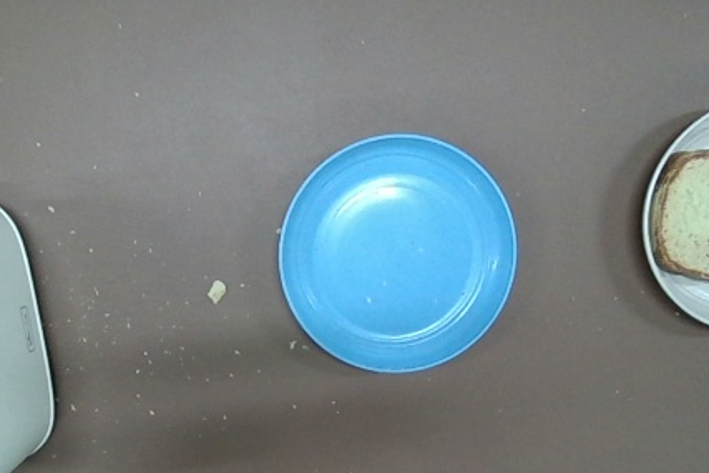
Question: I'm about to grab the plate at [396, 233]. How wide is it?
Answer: About 0.197m.

